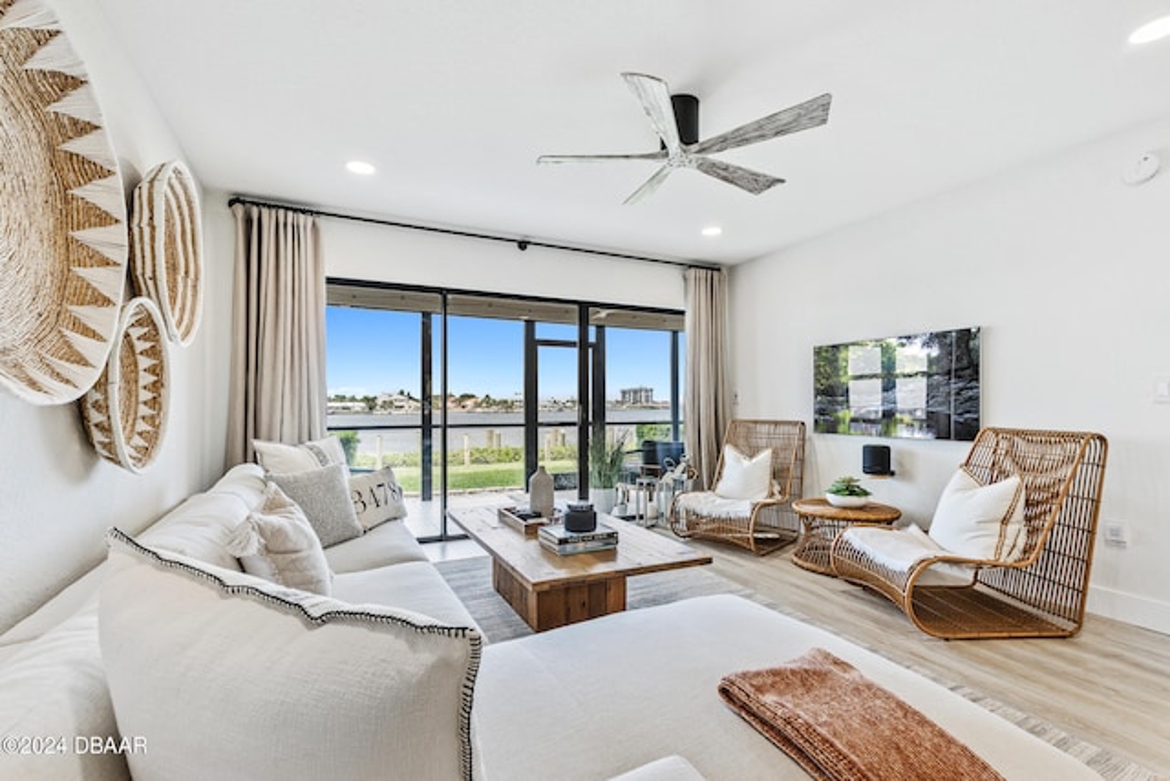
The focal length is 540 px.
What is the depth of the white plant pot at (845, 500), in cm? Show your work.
Endpoints: (825, 498), (869, 501)
Real span ≈ 30.8 cm
Span in the image = √((869 − 825)² + (501 − 498)²) = 44 px
Depth = focal length × real span ÷ span in the image = 540 × 30.8 ÷ 44 = 378.0 cm
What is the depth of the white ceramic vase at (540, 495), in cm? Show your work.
Endpoints: (541, 465), (541, 517)
Real span ≈ 30.5 cm
Span in the image = 517 − 465 = 52 px
Depth = focal length × real span ÷ span in the image = 540 × 30.5 ÷ 52 = 316.7 cm
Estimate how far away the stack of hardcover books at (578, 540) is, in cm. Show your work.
Endpoints: (538, 539), (618, 539)
Real span ≈ 39.1 cm
Span in the image = 618 − 538 = 80 px
Depth = focal length × real span ÷ span in the image = 540 × 39.1 ÷ 80 = 263.9 cm
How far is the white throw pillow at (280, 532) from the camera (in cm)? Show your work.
Endpoints: (237, 526), (329, 592)
Real span ≈ 31.8 cm
Span in the image = √((329 − 237)² + (592 − 526)²) = 113 px
Depth = focal length × real span ÷ span in the image = 540 × 31.8 ÷ 113 = 152.0 cm
